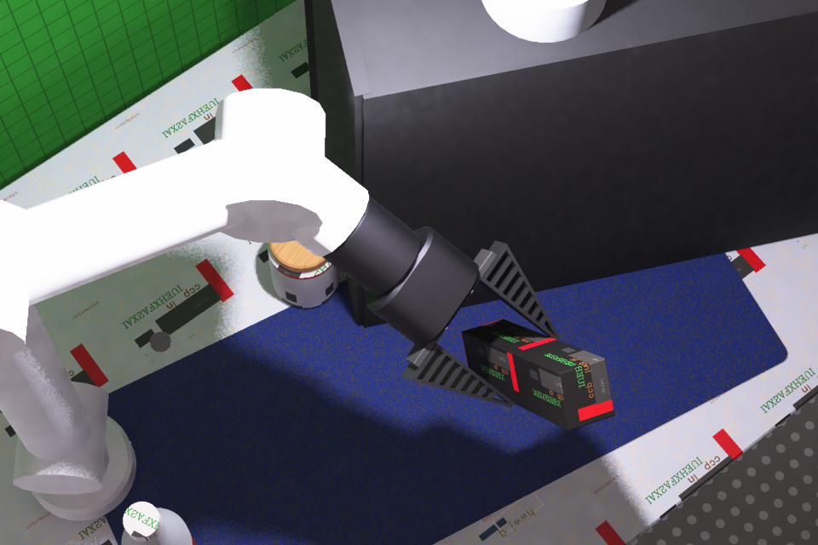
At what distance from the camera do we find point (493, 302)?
1.59 meters

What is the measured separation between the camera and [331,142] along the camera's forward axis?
141.4 cm

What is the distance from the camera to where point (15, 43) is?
1561 mm

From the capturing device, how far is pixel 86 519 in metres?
1.50

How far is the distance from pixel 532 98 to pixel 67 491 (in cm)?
58.4

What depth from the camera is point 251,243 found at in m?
1.61

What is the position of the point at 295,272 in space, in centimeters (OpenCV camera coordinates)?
(-11.0, 0.0, 149.6)

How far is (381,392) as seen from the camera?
5.101ft

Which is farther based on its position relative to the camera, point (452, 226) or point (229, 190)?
point (452, 226)

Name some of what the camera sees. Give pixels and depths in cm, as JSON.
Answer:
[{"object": "box", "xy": [541, 373], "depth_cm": 115.1}]

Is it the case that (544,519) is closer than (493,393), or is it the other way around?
(493,393)

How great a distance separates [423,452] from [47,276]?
60.1 cm

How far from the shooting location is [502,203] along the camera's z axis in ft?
4.43

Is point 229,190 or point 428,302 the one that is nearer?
point 229,190

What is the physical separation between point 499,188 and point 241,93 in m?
0.30

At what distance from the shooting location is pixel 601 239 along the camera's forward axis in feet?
4.91

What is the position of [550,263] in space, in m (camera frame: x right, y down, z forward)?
(0.140, -0.009, 1.526)

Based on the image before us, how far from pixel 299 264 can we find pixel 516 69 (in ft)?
1.41
